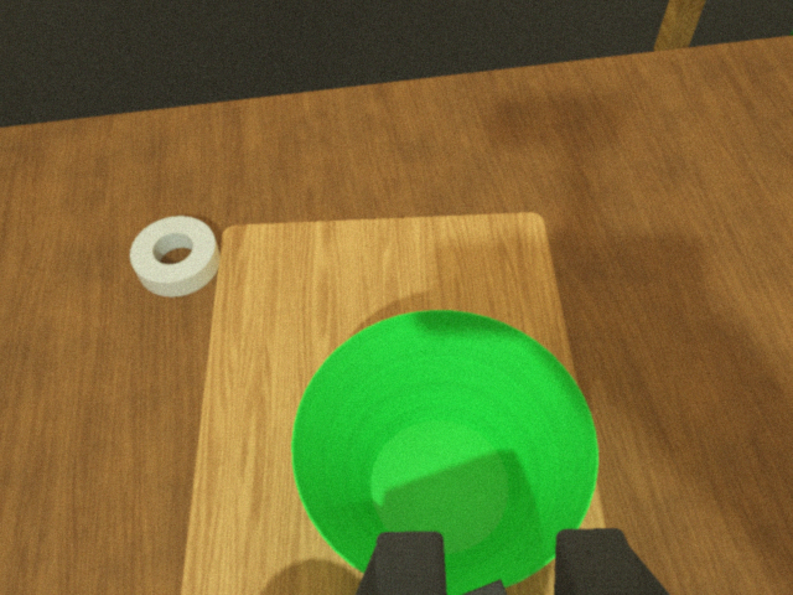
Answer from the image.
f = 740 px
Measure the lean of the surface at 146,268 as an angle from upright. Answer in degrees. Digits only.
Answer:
89
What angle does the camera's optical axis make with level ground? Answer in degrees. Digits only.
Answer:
56
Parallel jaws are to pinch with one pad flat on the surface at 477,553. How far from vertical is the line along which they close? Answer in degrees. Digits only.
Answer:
60
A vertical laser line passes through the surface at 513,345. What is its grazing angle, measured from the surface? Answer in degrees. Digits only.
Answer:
26
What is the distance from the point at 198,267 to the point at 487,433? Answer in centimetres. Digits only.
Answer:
26
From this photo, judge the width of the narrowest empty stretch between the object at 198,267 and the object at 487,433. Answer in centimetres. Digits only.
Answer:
17
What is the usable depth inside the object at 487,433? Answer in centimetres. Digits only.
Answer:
8
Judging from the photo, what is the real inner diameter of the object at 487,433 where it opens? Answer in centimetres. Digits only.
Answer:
17
